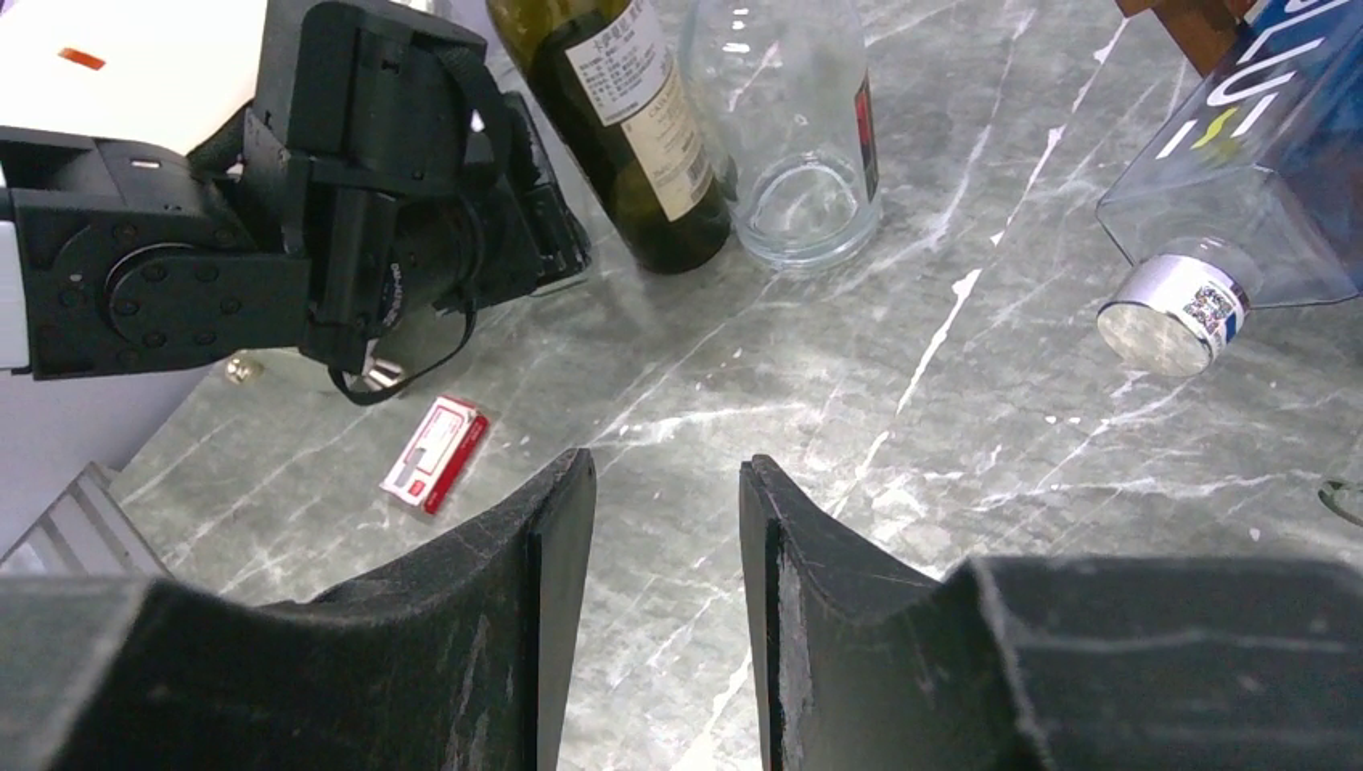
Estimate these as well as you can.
<question>When you look at this photo, can you tell me which of the two, the wine bottle at (589, 48) or the silver cap at (1170, 320), is positioned farther away from the camera that took it?</question>
<answer>The wine bottle.</answer>
<question>I'm curious how wide the silver cap at (1170, 320) is. Use cm.</question>
<answer>Roughly 3.2 cm.</answer>
<question>Estimate how far the blue-labelled bottle at (1233, 204) lies from the wine bottle at (589, 48) in the physical scene. Use cm.</question>
<answer>About 25.5 cm.</answer>
